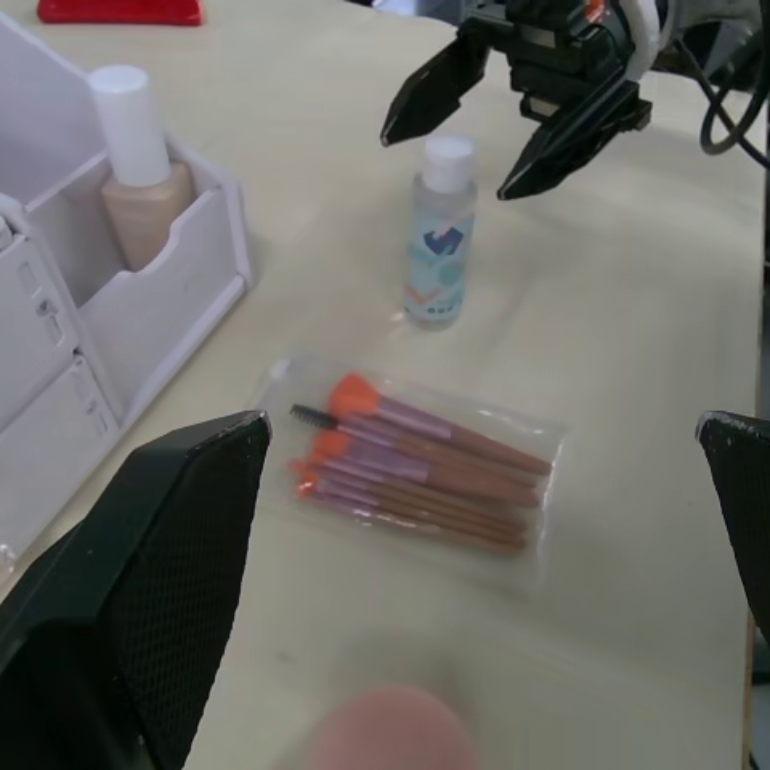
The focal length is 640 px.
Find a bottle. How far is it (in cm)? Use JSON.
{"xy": [446, 188], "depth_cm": 28.8}
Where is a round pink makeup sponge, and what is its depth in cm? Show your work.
Location: (397, 729)
Opposite edges: (318, 728), (464, 728)
Span in the image = 464 − 318 = 146 px
True span ≈ 4.7 cm
Depth = focal length × true span / span in the image = 640 × 4.7 / 146 = 20.6 cm
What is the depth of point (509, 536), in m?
0.265
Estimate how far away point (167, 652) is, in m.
0.065
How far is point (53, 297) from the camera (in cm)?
21.7
